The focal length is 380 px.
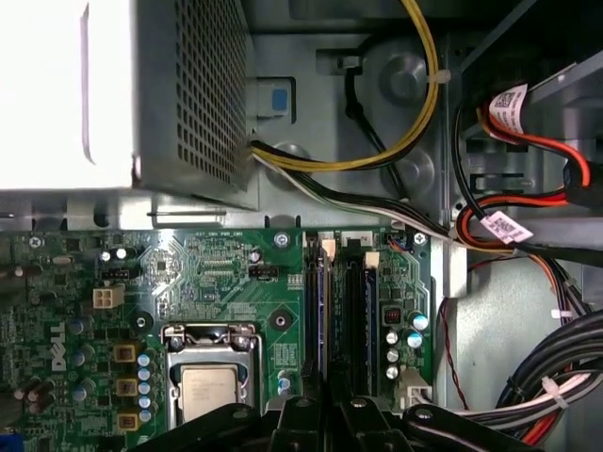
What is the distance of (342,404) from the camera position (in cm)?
10.4

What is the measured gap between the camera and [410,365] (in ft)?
0.627

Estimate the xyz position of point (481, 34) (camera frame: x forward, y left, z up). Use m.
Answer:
(0.198, -0.097, 0.105)

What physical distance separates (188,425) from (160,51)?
82 millimetres

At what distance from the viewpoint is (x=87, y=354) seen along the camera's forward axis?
0.654 ft

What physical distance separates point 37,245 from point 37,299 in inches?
1.17

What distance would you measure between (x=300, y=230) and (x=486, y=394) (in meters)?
0.144

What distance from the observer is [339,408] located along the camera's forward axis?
103 mm

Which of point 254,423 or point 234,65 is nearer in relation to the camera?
point 254,423

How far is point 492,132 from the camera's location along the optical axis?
147 millimetres

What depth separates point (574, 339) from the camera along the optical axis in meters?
0.144

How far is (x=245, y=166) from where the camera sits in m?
0.166

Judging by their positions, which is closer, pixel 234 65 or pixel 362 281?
pixel 234 65

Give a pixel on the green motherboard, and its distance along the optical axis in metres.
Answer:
(218, 273), 0.199 metres

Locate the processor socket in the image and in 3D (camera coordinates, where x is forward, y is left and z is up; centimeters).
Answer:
(212, 378), at (19.4, 4.6, -7.7)

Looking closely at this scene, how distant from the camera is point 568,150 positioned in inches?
4.86

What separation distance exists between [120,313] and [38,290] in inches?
1.83

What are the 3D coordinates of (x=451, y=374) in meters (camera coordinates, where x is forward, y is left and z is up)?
(0.207, -0.085, -0.080)

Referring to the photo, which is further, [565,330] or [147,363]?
[147,363]
